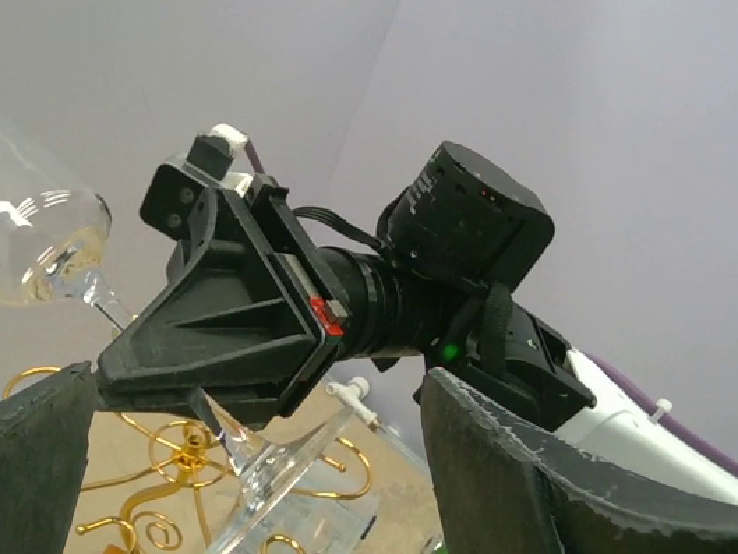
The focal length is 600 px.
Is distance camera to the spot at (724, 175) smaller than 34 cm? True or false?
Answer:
false
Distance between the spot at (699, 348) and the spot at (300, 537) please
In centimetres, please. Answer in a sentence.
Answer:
My estimate is 52.9 cm.
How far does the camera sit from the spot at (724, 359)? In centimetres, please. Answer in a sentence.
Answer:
It's 75.2 cm away.
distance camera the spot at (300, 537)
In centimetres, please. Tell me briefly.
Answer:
72.0 cm or so.
